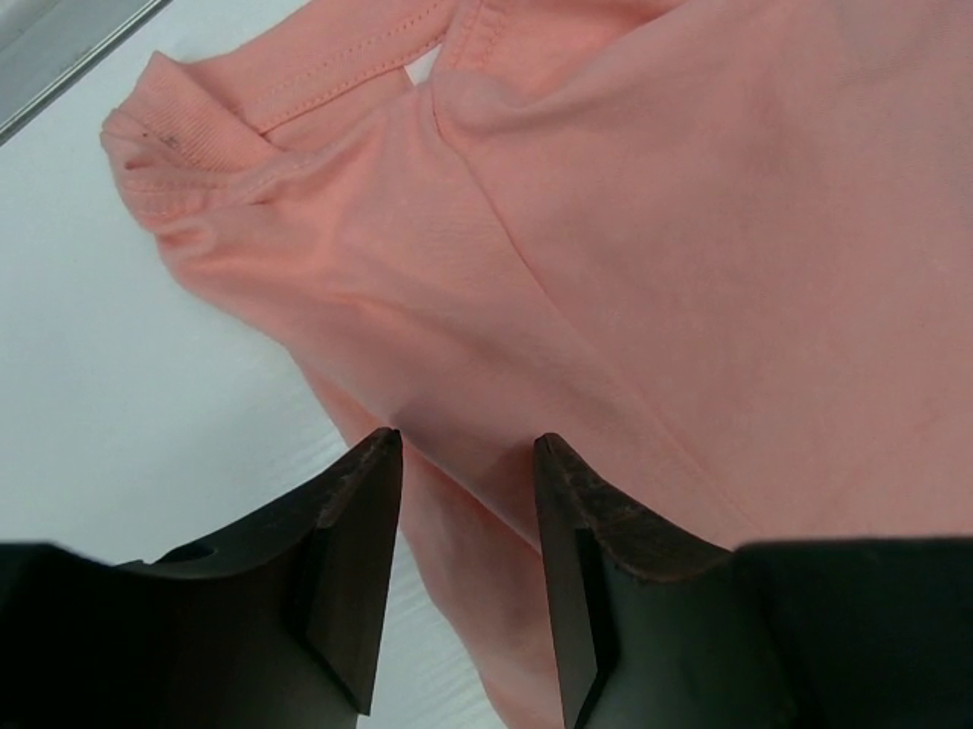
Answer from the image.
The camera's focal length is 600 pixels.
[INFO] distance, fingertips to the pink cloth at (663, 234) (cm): 7.8
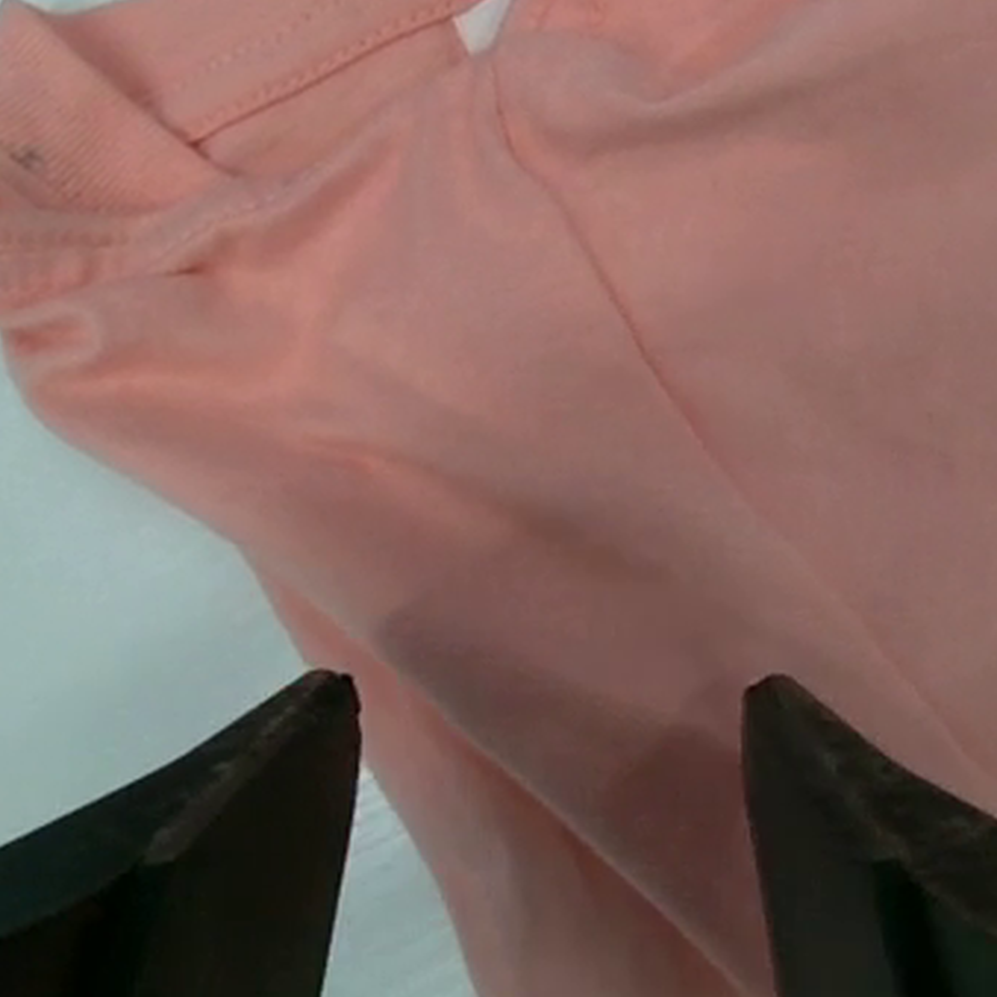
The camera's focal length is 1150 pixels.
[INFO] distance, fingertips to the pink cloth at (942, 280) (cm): 8.1
